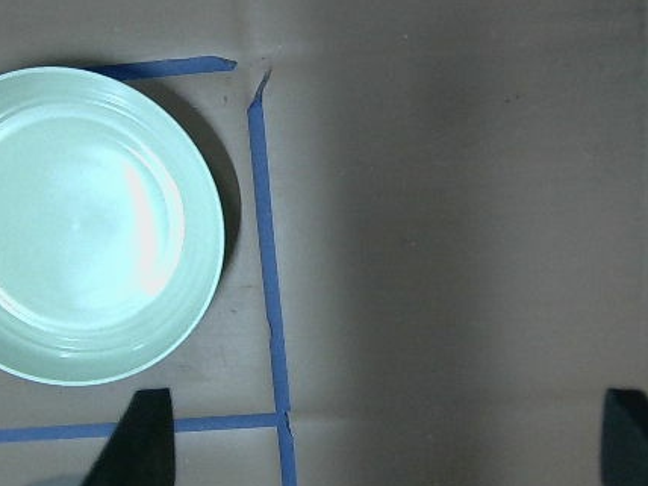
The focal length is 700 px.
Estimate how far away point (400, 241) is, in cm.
44.4
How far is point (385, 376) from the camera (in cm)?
46.0
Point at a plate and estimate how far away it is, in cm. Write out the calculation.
Location: (62, 215)
Edges: (62, 68), (62, 383)
Size in pixels = 383 − 68 = 315 px
Physical size ≈ 19.8 cm
Depth = focal length × physical size / size in pixels = 700 × 19.8 / 315 = 44.0 cm
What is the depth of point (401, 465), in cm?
47.0
